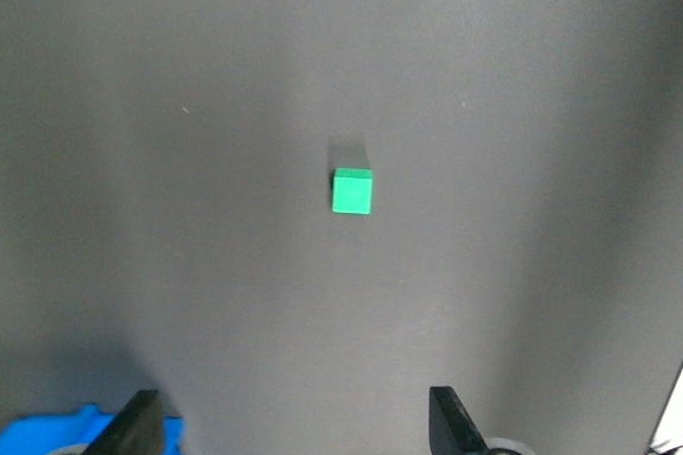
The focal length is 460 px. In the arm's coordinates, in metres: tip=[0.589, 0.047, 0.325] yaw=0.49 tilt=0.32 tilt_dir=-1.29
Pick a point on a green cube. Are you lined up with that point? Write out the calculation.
Green cube: at (352, 182)
Going straight down, the gripper lands at: (335, 190)
Gap right in the picture ~ 0.017 m
Gap up in the picture ~ 0.008 m
Picture right, in the arm's axes = (cos(yaw), sin(yaw)) = (cos(0.49), sin(0.49)) = (0.882, 0.471)
Picture up, in the arm's axes = (-sin(yaw), cos(yaw)) = (-0.471, 0.882)
Move = gap right * picture right + gap up * picture up = 0.017 * (0.882, 0.471) + 0.008 * (-0.471, 0.882) = (0.011, 0.015) m
New position = tip + move = (0.589, 0.047) + (0.011, 0.015) = (0.600, 0.062) m
Distance to move = sqrt(0.011**2 + 0.015**2) = 0.019 m
Lined up (within 0.02 m)? 0.019 < 0.02, so yes
